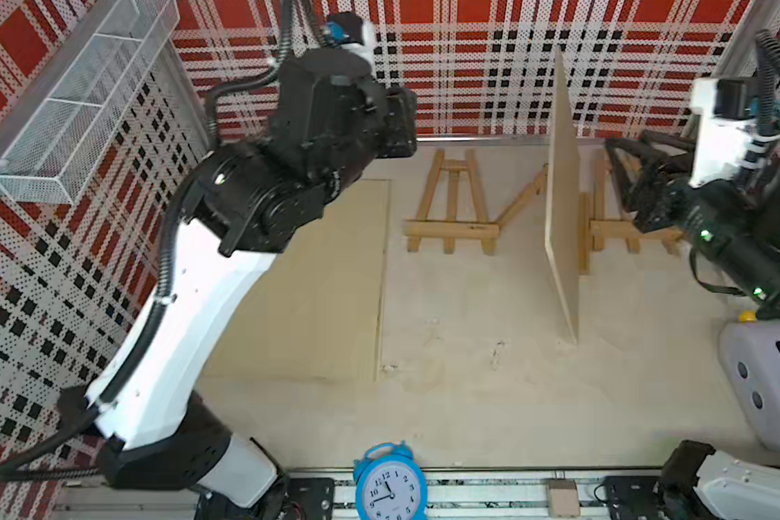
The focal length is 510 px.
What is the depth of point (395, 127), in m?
0.506
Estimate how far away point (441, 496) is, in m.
0.774
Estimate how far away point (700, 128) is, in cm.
42.0
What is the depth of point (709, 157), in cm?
42.5
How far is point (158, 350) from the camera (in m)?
0.381
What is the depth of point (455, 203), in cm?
112.2
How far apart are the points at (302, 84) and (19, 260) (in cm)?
60.3
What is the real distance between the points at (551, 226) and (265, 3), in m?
0.709
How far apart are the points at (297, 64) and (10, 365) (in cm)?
64.4
